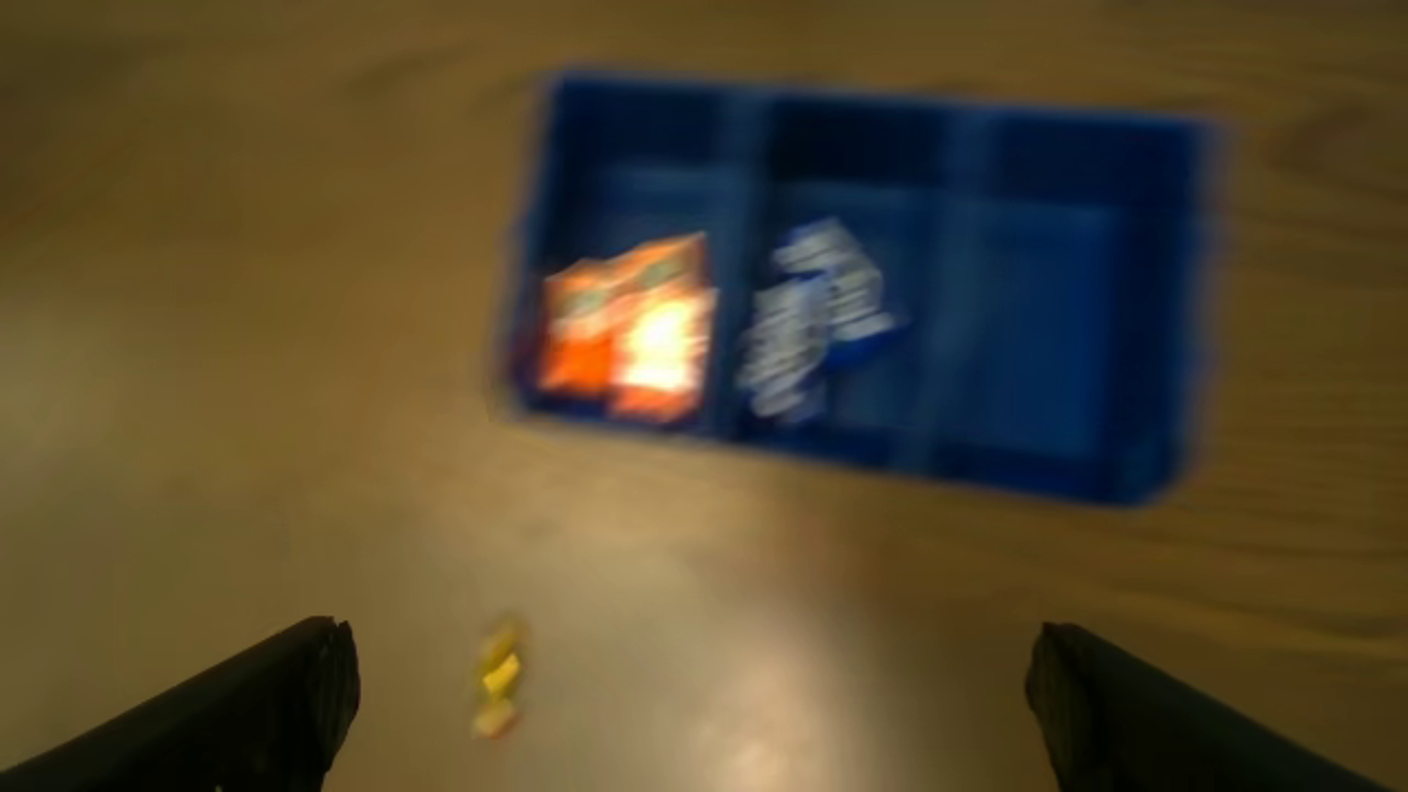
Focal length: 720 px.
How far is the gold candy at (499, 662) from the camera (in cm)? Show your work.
Physical span ≈ 6.3 cm
Opposite edges: (493, 739), (504, 618)
Apparent span = √((504 − 493)² + (739 − 618)²) = 121 px
Depth = focal length × physical span / apparent span = 720 × 6.3 / 121 = 37.5 cm
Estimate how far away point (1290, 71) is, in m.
0.38
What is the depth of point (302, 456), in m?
0.41
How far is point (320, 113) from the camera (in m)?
0.44
